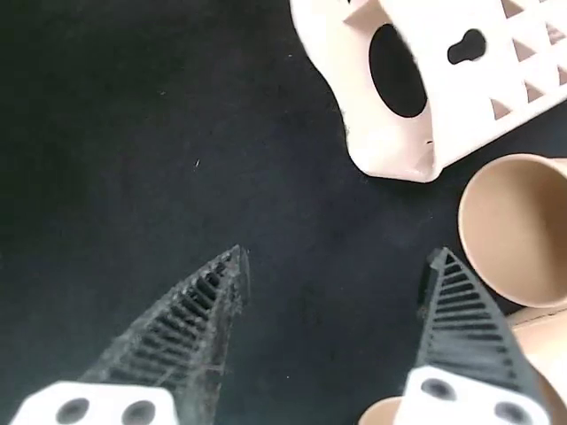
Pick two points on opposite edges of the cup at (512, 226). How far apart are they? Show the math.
Actual size ≈ 7.5 cm
Opposite edges: (512, 155), (512, 300)
Size in the image = 300 - 155 = 145 px
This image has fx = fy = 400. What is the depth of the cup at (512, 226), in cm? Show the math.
Depth = focal length · actual size / size in the image = 400 · 7.5 / 145 = 20.7 cm
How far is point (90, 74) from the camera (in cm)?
18.0
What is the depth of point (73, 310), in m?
0.19
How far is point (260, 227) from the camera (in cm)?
20.6
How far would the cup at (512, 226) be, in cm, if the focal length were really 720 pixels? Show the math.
Depth = focal length · actual size / size in the image = 720 · 7.5 / 145 = 37.2 cm
